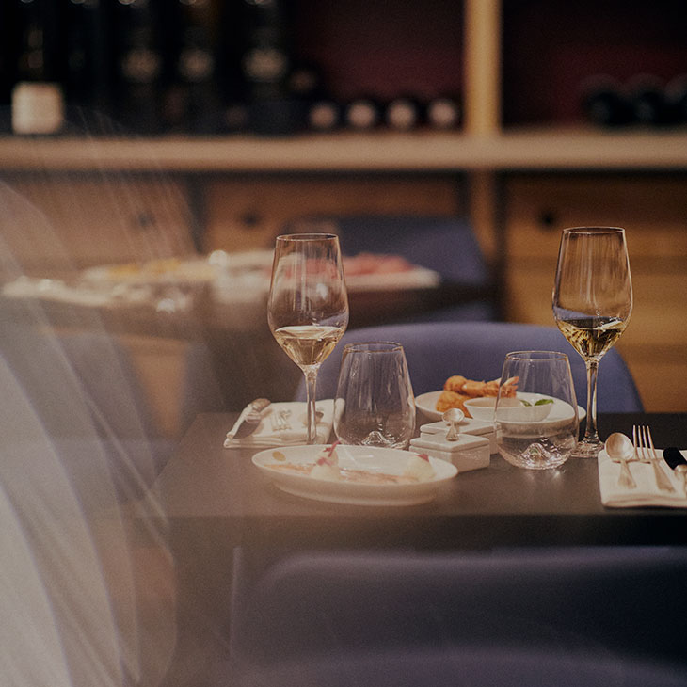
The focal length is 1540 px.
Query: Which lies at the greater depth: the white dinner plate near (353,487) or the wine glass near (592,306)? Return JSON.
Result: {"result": "wine glass"}
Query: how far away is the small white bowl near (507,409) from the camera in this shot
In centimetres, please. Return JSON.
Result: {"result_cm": 143}
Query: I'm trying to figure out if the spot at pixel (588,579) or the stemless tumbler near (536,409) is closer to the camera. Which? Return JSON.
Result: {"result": "stemless tumbler near (536,409)"}
